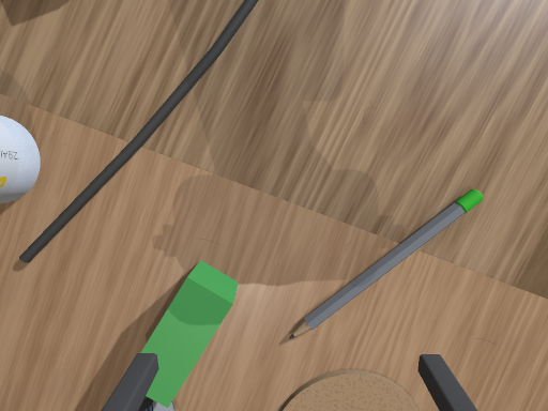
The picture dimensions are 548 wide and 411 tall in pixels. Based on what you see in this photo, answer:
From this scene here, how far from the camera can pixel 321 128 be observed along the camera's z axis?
17.4cm

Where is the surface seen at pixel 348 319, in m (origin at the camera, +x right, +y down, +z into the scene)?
(0.042, 0.065, 0.182)

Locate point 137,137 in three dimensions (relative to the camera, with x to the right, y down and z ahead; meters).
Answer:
(-0.070, -0.035, 0.164)

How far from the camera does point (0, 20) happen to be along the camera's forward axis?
0.16 m

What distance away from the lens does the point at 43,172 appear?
0.17 meters

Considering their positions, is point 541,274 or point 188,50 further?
point 541,274

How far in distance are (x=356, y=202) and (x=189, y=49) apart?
121mm

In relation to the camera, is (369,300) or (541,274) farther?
(541,274)

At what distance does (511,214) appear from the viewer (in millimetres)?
182

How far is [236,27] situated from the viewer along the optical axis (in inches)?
6.40

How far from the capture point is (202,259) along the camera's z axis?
6.93 inches

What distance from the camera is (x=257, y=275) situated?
0.584 feet

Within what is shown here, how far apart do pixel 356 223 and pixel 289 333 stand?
7.3 cm

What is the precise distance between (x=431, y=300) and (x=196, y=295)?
0.13m

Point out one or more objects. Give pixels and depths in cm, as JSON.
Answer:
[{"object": "block", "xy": [188, 329], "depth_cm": 14.7}, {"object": "pencil", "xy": [390, 261], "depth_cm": 17.2}]

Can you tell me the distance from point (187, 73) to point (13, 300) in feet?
0.51

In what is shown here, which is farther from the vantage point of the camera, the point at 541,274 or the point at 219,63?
the point at 541,274

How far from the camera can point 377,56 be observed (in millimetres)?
172
